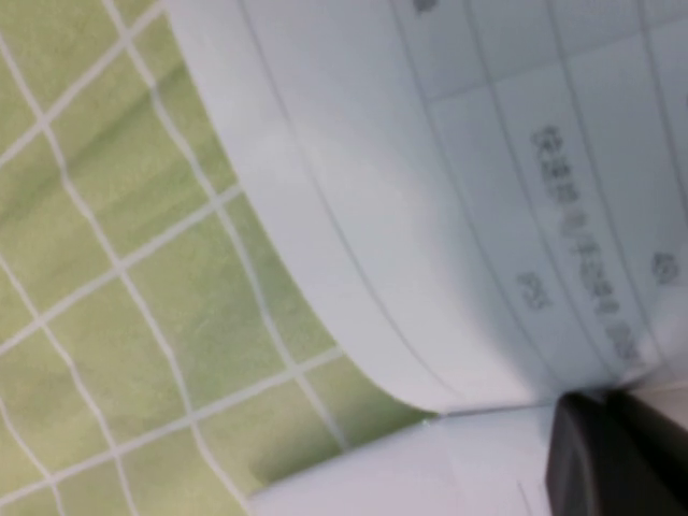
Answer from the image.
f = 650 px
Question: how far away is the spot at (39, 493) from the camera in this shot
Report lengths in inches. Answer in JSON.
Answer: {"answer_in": 8.9}

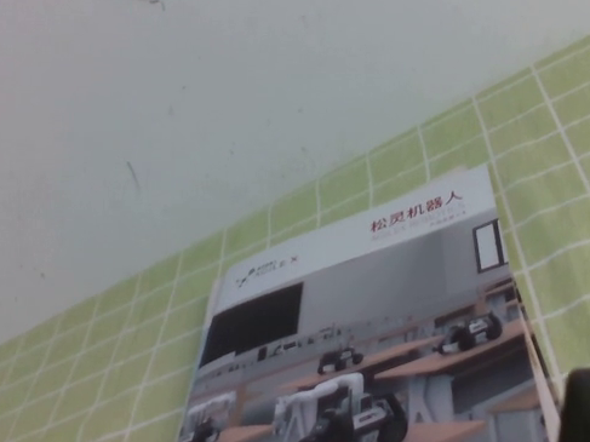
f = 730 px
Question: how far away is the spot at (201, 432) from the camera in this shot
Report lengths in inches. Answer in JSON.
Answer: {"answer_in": 17.3}

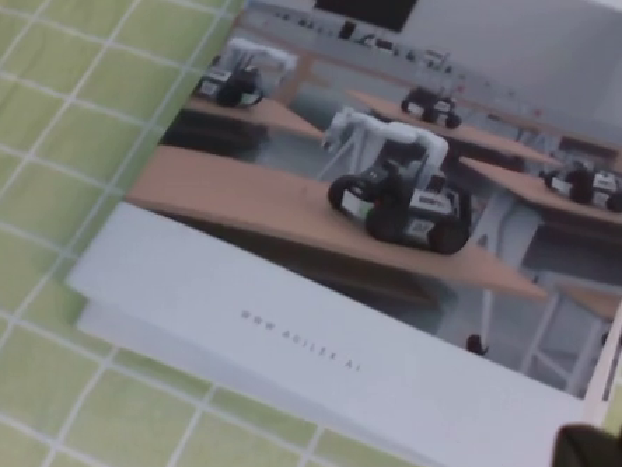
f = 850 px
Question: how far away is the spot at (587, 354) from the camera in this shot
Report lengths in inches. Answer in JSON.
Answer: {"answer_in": 13.5}

